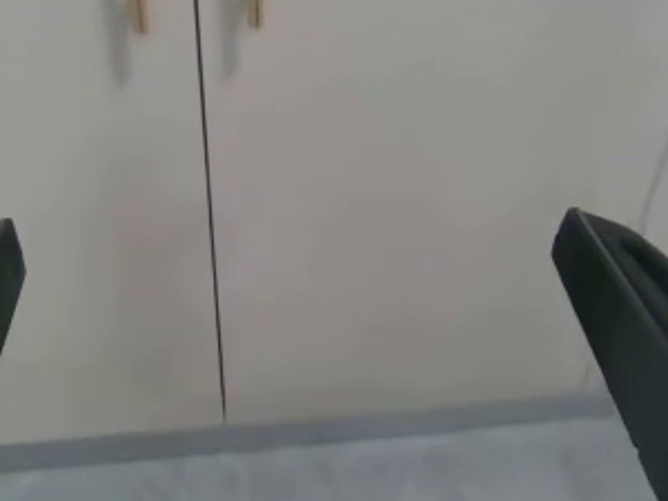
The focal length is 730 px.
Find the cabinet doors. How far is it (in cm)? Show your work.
Position in the image: (421, 128)
Endpoints: (212, 141), (666, 141)
Size in the image = 666 - 212 = 454 px
True size ≈ 41.0 cm
Depth = focal length * true size / size in the image = 730 * 41.0 / 454 = 65.9 cm
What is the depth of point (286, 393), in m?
0.814
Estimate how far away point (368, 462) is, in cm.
91.2
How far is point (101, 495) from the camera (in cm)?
88.9
